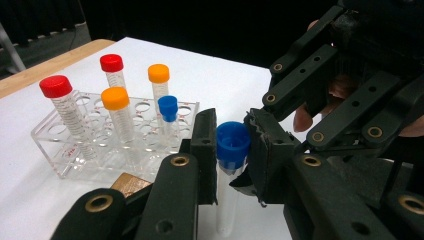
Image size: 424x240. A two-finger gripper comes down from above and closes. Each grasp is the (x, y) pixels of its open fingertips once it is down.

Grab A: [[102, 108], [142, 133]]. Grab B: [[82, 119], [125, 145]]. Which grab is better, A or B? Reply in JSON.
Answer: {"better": "A", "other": "slips"}

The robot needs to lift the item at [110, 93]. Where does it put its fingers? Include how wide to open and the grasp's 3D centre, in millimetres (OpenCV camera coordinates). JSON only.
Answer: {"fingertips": [[96, 126], [145, 114]], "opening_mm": 44, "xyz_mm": [-83, 0, 199]}

